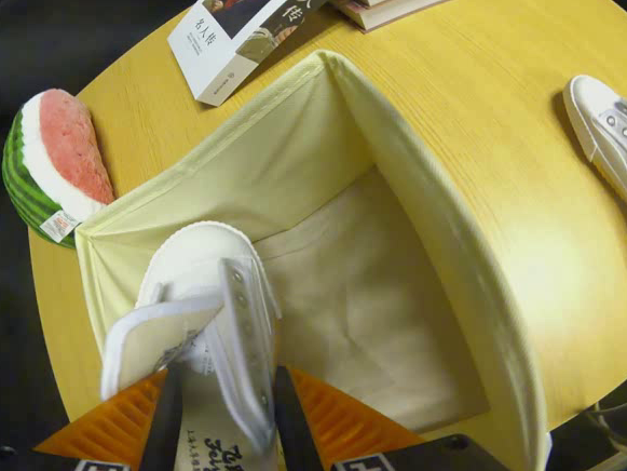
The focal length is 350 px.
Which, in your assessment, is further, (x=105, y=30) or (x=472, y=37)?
(x=105, y=30)

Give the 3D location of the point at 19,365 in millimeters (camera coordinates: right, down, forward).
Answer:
(-707, 389, 601)

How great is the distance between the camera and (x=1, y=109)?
473mm

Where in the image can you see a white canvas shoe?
[217,341]

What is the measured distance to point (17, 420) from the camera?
517 millimetres

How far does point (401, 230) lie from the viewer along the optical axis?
313 mm

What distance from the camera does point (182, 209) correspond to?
8.58 inches

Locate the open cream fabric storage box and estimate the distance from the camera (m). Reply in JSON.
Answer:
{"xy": [444, 190], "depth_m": 0.142}

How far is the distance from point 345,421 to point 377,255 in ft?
0.747

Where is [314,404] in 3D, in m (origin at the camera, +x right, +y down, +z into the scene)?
(0.004, 0.068, 0.112)

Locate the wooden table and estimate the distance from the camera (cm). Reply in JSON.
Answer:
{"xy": [498, 71], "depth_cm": 30.8}

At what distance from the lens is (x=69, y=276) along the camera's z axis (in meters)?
0.461

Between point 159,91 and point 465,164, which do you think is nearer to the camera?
point 465,164

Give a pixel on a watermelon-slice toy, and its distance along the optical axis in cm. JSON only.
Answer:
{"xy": [55, 163], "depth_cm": 34.8}

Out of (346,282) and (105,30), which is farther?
(105,30)

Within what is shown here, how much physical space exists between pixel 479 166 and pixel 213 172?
9.65 inches

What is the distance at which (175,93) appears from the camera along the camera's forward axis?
0.434 metres

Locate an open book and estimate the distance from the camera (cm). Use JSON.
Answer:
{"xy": [260, 7], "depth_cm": 30.4}

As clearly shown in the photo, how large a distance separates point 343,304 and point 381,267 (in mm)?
52

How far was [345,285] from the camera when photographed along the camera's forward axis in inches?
12.76

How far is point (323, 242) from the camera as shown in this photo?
0.333 metres
